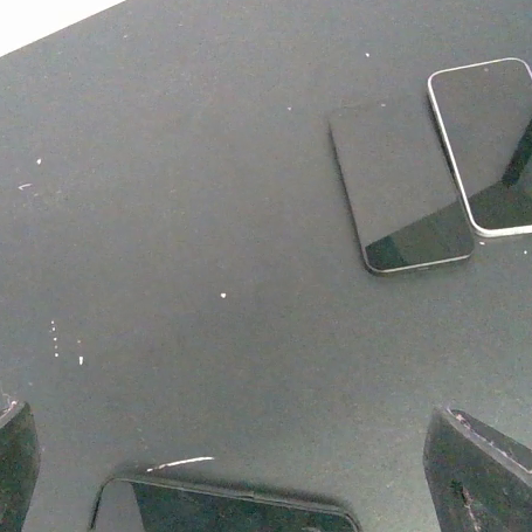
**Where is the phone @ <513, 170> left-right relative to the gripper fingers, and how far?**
19 cm to the right

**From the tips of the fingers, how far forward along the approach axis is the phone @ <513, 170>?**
Approximately 24 cm

